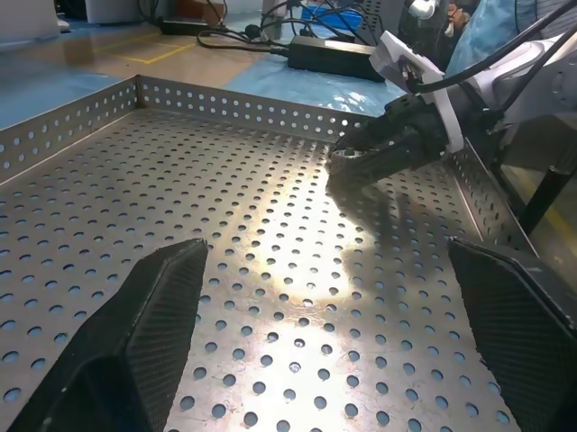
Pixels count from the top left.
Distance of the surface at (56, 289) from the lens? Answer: 7.9 in.
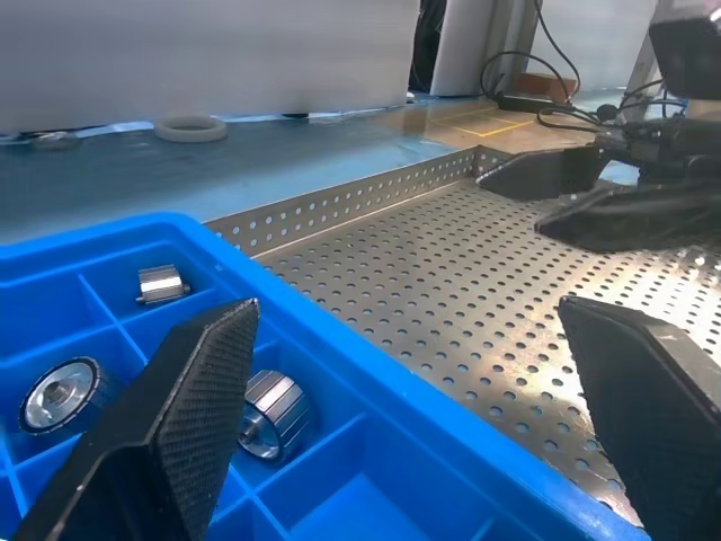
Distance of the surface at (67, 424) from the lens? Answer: 6.7 in.
